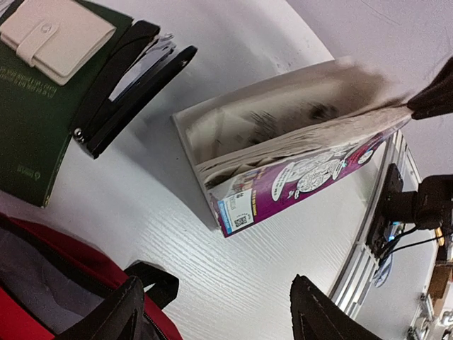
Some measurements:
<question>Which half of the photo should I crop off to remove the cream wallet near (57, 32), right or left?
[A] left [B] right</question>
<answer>A</answer>
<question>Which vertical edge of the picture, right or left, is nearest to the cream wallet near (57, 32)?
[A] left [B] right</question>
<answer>A</answer>
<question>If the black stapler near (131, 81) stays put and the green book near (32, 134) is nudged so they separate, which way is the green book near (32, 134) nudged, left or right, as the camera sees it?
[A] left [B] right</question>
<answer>A</answer>
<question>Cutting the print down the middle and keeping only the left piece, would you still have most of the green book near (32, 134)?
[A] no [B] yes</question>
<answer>B</answer>
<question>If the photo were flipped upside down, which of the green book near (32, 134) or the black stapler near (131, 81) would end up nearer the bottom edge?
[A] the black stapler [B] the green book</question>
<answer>A</answer>
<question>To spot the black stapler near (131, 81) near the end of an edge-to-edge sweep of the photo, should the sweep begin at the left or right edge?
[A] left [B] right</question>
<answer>B</answer>
